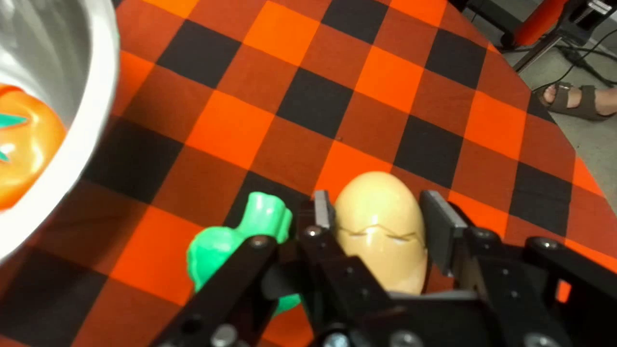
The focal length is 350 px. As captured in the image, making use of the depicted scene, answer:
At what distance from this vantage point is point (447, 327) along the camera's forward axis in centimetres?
8.6

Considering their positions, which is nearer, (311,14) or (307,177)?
(307,177)

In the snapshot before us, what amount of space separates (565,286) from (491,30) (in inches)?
52.73

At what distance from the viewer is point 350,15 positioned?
26.5cm

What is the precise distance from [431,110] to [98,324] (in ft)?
0.786

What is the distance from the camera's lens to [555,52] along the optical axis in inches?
52.44

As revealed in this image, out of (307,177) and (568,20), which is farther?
(568,20)

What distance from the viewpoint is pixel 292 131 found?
0.750ft

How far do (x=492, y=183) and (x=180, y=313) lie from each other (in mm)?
221

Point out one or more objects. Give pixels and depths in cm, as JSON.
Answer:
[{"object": "egg", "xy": [381, 233], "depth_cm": 14.5}, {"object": "orange-red fruit", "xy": [29, 149], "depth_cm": 16.2}]

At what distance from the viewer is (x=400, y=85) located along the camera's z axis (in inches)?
9.96

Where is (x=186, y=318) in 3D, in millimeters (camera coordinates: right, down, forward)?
(-30, 35, 86)

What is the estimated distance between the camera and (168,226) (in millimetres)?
199

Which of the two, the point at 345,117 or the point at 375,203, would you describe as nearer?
the point at 375,203

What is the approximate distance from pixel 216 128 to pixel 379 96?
0.370 ft

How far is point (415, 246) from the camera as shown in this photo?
0.484 ft

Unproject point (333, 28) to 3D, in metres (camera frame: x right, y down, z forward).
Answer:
(0.019, -0.107, 0.259)

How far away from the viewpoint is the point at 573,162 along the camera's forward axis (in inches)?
10.07
